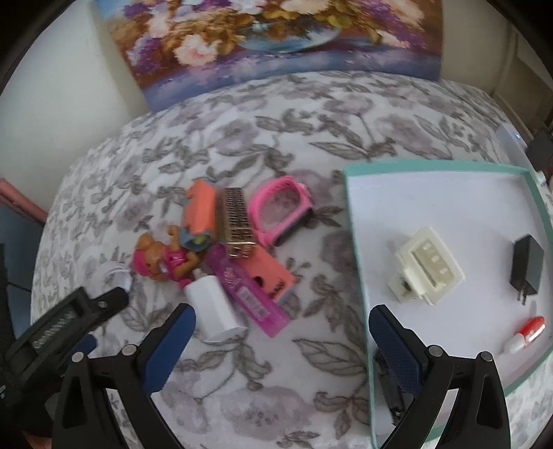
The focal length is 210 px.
i need the depth for the white charger at <214, 311>
Use a full sentence. The camera's distance to the white charger at <214, 311> comes out to 13.3 cm.
From where the camera stands, is point <224, 142> or the toy dog at <162, 264> closer? Answer in a sentence. Looking at point <224, 142> and the toy dog at <162, 264>, what sits nearer the lens is the toy dog at <162, 264>.
whether the pink watch at <280, 211> is farther from the viewer than point <384, 295> Yes
distance the pink watch at <280, 211> and the toy dog at <162, 264>
Answer in a sentence. The segment joining the pink watch at <280, 211> and the toy dog at <162, 264> has a length of 11.8 cm.
